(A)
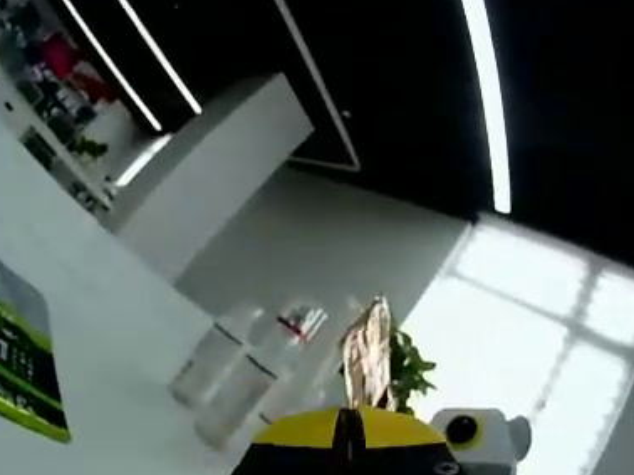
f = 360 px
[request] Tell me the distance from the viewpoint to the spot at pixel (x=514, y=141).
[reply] It's roughly 2.22m from the lens.
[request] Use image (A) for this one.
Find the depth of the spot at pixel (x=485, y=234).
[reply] 2.69m, roughly.
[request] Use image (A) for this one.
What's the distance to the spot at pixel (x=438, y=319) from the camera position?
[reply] Somewhere near 2.40m.
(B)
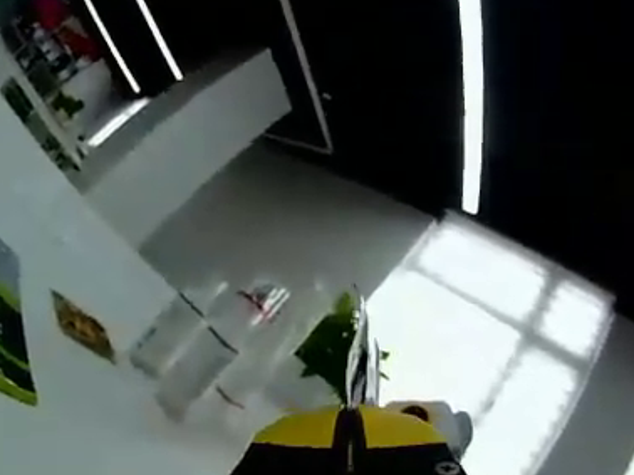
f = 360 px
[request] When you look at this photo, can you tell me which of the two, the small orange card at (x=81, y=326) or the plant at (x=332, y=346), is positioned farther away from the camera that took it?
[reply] The plant lies farther out.
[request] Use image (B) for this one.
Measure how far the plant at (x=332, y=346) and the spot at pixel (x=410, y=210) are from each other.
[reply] Estimated: 2.23m.
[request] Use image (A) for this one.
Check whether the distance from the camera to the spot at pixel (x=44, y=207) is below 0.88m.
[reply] Yep
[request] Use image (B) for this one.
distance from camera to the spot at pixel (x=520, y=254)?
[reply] Roughly 2.55m from the viewpoint.
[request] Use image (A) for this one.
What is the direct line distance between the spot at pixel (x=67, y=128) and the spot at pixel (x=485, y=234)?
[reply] Close to 4.21m.
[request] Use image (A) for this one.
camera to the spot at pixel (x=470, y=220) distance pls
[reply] Its depth is about 2.78m.
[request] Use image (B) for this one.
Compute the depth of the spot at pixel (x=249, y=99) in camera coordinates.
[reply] I'd say 2.84m.
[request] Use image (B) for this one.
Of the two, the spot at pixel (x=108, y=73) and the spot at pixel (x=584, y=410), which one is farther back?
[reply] The spot at pixel (x=108, y=73), it's more distant.
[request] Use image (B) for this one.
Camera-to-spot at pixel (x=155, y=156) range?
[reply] Estimated at 2.46m.
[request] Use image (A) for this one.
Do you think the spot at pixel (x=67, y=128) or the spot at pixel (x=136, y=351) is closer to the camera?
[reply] The spot at pixel (x=136, y=351) is in front.
